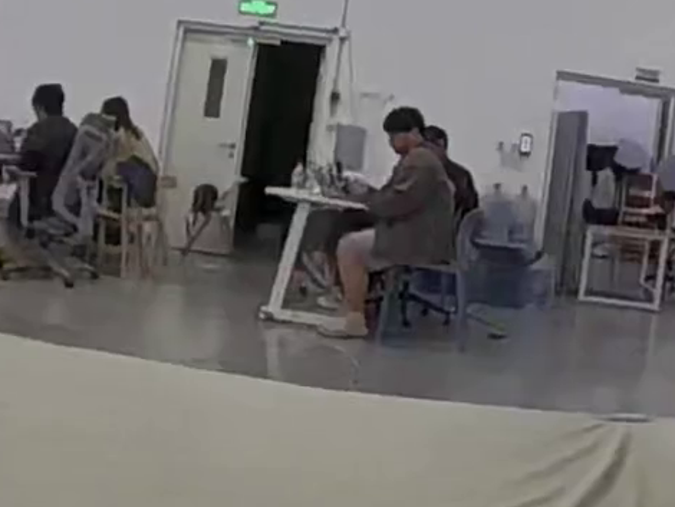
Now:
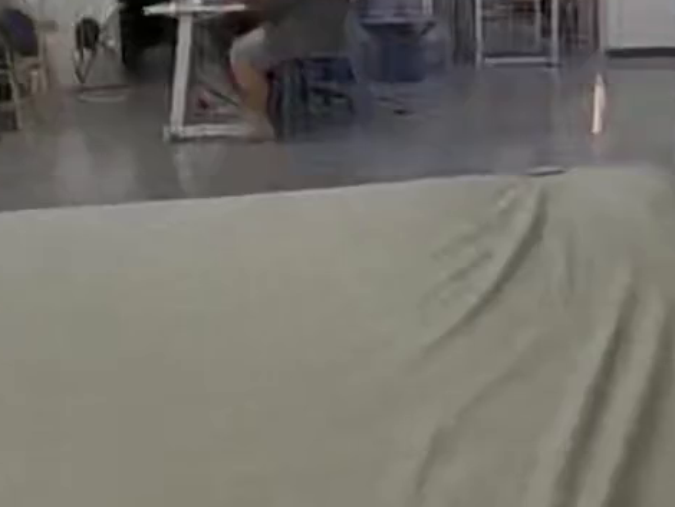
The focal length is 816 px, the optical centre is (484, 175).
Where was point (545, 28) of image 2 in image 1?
[650, 274]
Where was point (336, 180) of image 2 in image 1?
[420, 390]
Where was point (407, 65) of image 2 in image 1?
[510, 291]
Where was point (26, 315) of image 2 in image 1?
[98, 452]
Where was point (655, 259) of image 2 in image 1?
out of view
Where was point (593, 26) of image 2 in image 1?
out of view
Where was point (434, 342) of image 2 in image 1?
out of view
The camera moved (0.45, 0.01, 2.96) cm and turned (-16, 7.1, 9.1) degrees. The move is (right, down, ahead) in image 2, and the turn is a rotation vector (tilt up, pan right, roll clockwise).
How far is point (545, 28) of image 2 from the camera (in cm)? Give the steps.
Same point in image 1: (650, 274)
Lens distortion: small
Without the rotation = (650, 274) rotated by (16, -7.1, -9.1) degrees = (543, 26)
Shift in x = 543 - 545 = -2 px, too small to triangulate
Estimated depth ≈ 769.1 cm
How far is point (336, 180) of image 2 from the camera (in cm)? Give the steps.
Same point in image 1: (420, 390)
Lens distortion: small
Without the rotation = (420, 390) rotated by (16, -7.1, -9.1) degrees = (337, 175)
Shift in y = 175 - 180 = -5 px, too small to triangulate
Estimated depth ≈ 360.0 cm
